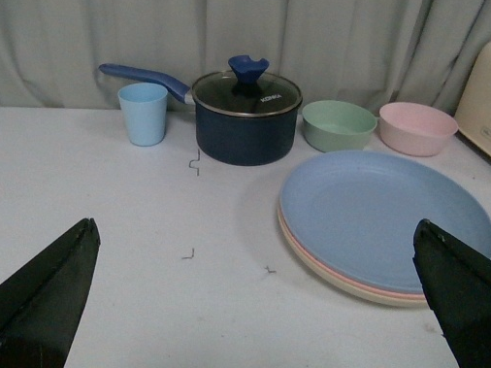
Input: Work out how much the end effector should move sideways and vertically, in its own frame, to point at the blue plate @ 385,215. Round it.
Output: Go 8 in to the right and 10 in down.
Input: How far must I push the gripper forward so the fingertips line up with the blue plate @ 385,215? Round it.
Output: 11 in or so.
